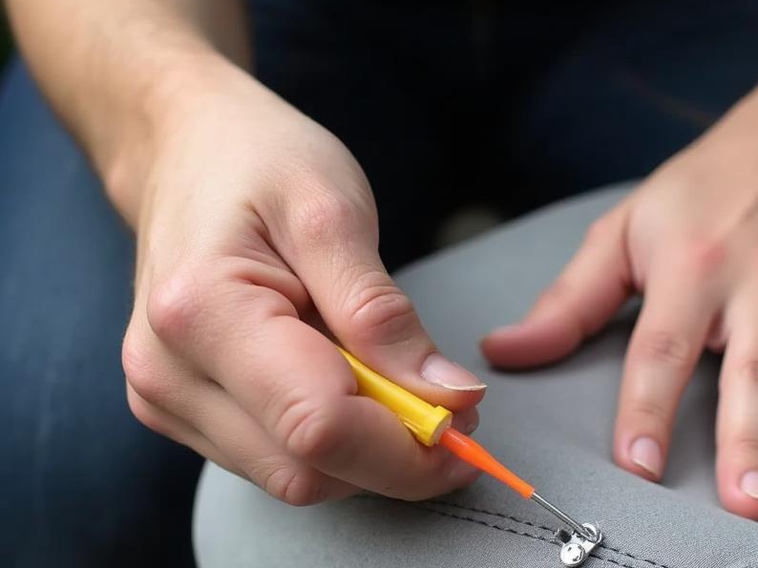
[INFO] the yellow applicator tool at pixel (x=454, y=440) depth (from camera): 0.57 m
